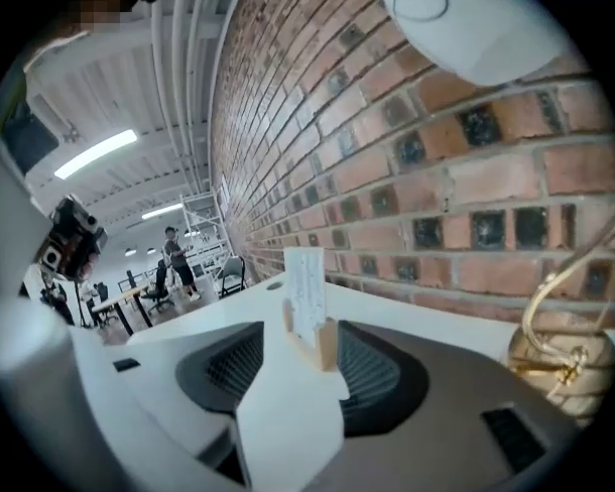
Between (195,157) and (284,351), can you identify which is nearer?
(284,351)

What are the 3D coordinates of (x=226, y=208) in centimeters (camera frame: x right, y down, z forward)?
(-102.8, -48.2, 176.0)

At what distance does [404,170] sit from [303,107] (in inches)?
10.63

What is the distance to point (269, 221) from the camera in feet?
2.170

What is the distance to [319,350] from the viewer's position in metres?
0.153

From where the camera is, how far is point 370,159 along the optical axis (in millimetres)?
216

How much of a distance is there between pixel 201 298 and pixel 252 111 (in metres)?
3.423

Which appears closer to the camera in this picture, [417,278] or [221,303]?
[417,278]

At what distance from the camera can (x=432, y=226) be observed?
0.175 metres

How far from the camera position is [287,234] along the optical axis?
55.0 cm

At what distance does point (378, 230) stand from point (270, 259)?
680 mm

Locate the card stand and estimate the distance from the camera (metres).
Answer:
(327,345), 0.154 metres

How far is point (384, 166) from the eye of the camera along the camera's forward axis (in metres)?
0.202

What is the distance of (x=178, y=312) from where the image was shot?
87.59 inches

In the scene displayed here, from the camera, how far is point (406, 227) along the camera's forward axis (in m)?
0.207

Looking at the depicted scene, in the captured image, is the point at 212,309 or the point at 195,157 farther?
the point at 195,157

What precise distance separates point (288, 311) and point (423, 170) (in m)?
0.276

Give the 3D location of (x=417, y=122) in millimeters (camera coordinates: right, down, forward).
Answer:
(144, -159, 139)
